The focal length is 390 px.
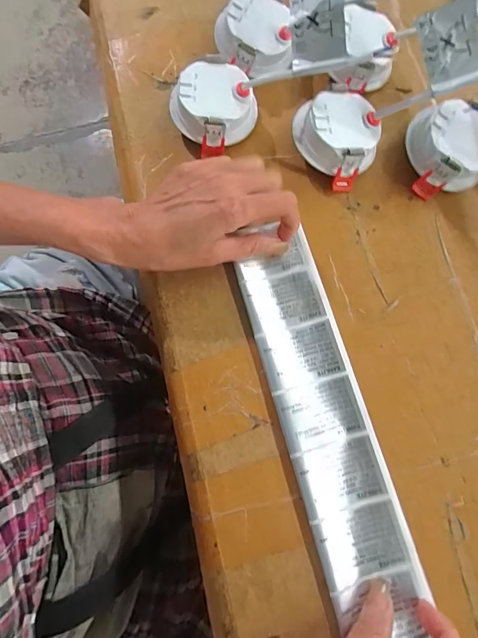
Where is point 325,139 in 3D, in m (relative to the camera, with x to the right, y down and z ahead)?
(0.067, -0.138, 0.290)

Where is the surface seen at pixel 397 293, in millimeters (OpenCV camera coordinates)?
(122, -21, 302)

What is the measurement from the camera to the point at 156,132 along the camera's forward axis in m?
0.325

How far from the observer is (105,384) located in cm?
35.1

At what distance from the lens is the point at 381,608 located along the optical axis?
10.09 inches

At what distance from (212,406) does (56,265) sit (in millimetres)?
251

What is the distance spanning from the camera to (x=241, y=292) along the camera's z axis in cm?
29.8

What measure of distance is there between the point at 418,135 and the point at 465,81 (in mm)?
46

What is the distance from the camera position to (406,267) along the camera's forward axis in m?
0.304

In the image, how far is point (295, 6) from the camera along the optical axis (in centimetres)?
27.2

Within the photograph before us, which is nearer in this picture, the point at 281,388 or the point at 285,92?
the point at 281,388

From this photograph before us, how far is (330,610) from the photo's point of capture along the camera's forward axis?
0.876 feet

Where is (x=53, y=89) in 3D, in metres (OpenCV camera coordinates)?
(-0.632, -0.785, 1.285)

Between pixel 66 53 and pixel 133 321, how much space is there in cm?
139.2

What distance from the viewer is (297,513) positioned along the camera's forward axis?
0.275 metres

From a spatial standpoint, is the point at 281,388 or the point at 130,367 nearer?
the point at 281,388

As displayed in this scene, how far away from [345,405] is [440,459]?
0.073 meters

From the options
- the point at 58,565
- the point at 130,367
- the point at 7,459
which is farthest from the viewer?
the point at 130,367

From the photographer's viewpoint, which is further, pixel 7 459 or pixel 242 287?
pixel 242 287

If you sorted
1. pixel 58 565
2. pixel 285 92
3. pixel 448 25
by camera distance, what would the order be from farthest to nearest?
1. pixel 285 92
2. pixel 58 565
3. pixel 448 25

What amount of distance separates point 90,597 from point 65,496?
7.4 cm

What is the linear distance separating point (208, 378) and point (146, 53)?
296 mm

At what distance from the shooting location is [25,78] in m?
1.296
